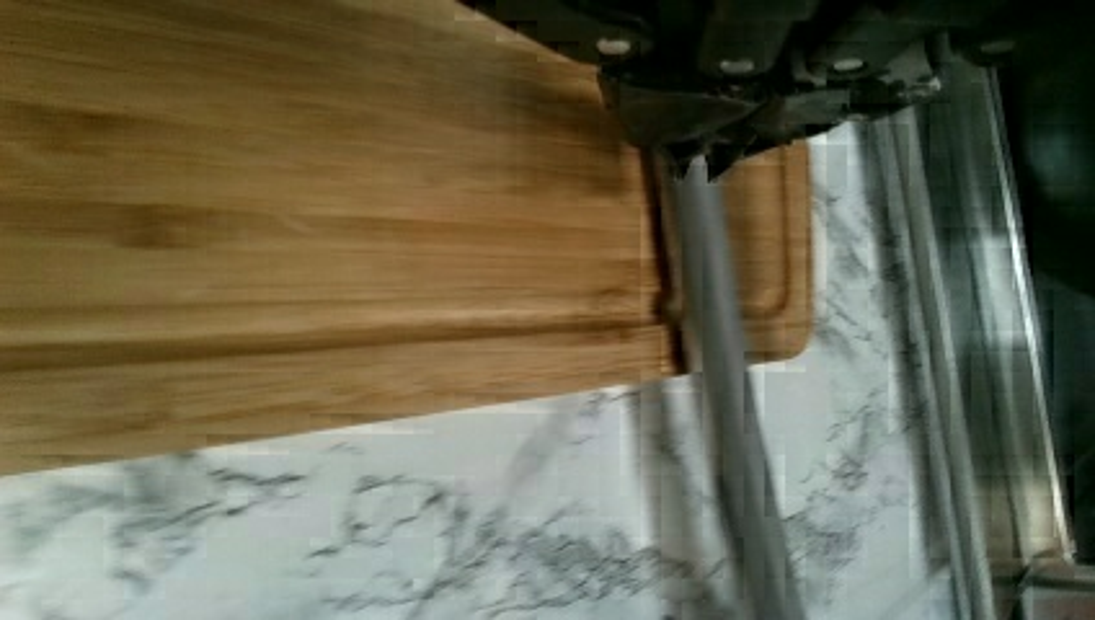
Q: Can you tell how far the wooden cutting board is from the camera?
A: ~14.1 cm.
